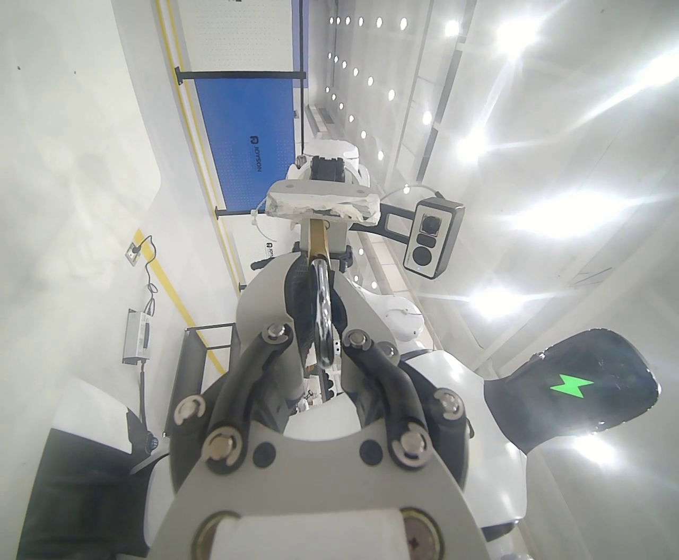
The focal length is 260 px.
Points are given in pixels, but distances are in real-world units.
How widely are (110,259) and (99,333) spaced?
3.486 ft

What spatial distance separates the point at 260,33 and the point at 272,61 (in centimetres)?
22.8

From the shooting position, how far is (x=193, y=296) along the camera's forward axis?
7.677 ft

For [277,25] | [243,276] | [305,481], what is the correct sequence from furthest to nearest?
[243,276] → [277,25] → [305,481]

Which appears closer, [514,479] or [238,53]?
[514,479]

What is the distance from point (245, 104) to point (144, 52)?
3.024 ft

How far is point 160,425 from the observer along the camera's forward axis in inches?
60.79

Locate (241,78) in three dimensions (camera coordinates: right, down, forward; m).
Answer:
(-0.831, -1.898, 2.298)

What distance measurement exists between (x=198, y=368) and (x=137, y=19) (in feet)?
8.81

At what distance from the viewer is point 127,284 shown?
1.33 m

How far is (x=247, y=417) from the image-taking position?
6.8 centimetres

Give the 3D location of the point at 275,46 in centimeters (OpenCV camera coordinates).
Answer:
(-48.9, -207.8, 215.5)

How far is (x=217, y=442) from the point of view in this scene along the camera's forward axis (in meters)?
0.06

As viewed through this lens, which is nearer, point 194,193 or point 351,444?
point 351,444

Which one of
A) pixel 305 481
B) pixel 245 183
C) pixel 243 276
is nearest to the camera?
pixel 305 481

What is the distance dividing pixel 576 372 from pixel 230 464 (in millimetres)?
571

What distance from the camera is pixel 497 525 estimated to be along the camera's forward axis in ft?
1.08

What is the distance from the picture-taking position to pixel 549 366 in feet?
1.43

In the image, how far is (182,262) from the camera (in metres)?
2.17

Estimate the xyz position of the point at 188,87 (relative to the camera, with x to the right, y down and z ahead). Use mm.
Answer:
(-1344, -1827, 2299)

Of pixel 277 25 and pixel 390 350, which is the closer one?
pixel 390 350

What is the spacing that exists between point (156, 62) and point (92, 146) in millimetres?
2493

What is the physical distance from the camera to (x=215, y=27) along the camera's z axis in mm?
1997
